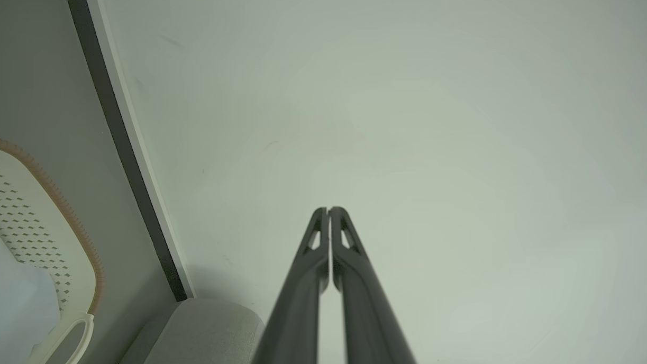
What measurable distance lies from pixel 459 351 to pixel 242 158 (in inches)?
42.15

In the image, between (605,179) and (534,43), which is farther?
(605,179)

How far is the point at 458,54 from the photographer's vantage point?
1.710 feet

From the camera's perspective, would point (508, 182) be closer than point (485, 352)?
Yes

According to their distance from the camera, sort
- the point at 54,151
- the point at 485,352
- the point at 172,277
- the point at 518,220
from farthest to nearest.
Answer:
the point at 485,352 > the point at 172,277 > the point at 518,220 > the point at 54,151

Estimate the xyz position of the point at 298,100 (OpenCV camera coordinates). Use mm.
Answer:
(-56, -177, 567)

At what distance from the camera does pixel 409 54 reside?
525mm

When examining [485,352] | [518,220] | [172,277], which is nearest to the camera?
[518,220]

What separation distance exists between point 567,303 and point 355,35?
42.30 inches

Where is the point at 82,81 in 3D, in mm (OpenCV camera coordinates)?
(-504, -211, 522)

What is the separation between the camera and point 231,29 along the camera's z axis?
0.509 m

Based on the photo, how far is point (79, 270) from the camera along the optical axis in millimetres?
384

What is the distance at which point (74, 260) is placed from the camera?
0.378 metres

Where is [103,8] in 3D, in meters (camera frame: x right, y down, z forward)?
(-0.430, -0.342, 0.490)

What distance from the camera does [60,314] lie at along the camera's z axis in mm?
361

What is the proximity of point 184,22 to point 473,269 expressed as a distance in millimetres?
966

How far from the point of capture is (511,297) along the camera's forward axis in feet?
2.649

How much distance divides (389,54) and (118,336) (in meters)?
0.915

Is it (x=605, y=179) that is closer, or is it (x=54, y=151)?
(x=54, y=151)

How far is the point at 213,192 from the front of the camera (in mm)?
671

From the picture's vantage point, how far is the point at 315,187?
659 millimetres

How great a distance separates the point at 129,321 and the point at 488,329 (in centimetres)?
114.9
